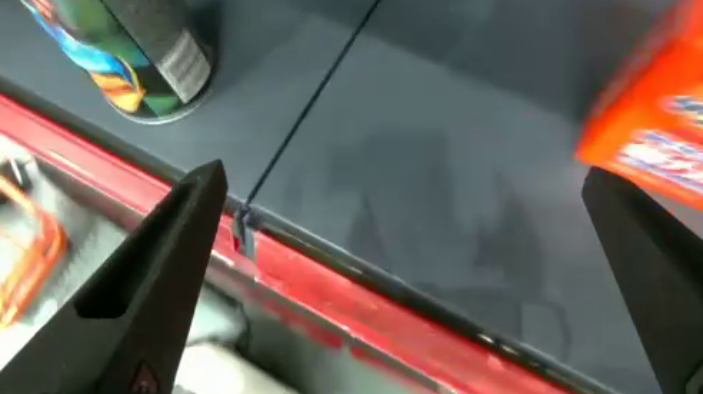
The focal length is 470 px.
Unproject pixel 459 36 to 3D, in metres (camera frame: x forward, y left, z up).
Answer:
(0.260, -0.061, 0.091)

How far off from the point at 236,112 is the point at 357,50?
75mm

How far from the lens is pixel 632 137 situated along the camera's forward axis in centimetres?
19.5

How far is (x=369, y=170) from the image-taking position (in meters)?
0.237

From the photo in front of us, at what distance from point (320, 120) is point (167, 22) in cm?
8.4

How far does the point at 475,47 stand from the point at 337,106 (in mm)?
84

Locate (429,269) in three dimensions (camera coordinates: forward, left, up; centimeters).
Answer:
(21.7, -3.7, -3.3)

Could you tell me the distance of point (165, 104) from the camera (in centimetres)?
24.5

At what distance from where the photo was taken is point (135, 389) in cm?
7.8

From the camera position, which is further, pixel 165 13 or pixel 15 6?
pixel 15 6

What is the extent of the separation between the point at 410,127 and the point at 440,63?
4.3cm

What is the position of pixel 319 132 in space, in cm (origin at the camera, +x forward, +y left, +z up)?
(24.8, 1.6, 3.4)

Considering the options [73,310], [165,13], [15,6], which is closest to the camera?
[73,310]

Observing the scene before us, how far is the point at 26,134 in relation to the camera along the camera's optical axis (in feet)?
0.886

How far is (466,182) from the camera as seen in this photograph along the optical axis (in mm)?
231

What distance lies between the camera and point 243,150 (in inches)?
9.75

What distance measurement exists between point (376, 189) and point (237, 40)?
12.2 centimetres

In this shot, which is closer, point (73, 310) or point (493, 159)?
point (73, 310)

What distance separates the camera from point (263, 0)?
0.280 meters

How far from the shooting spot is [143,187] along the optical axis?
0.827ft

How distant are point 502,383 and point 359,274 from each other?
0.080 m

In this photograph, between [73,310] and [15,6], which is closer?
[73,310]

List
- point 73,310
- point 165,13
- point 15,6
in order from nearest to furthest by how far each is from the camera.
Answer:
point 73,310 → point 165,13 → point 15,6
